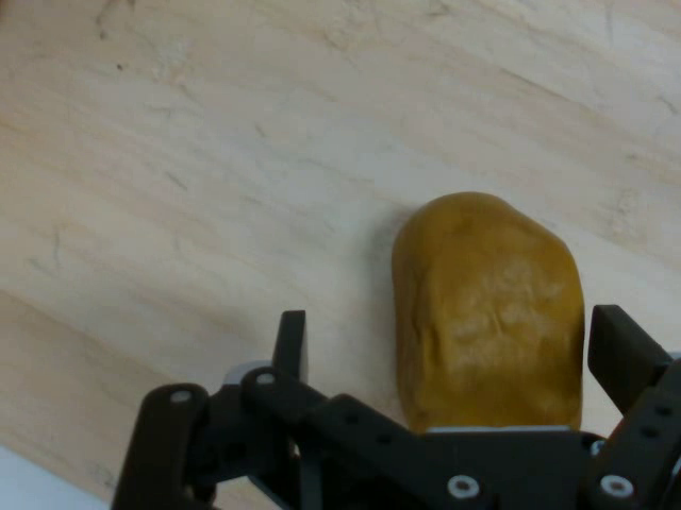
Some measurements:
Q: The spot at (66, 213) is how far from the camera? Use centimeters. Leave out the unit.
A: 22.0
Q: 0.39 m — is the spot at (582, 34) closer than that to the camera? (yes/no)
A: yes
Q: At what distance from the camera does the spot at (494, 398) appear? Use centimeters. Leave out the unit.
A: 17.0
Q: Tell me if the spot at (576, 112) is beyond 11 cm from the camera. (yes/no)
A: yes
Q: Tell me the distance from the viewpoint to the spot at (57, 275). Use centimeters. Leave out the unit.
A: 21.5
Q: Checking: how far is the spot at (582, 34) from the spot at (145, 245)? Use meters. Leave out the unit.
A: 0.178
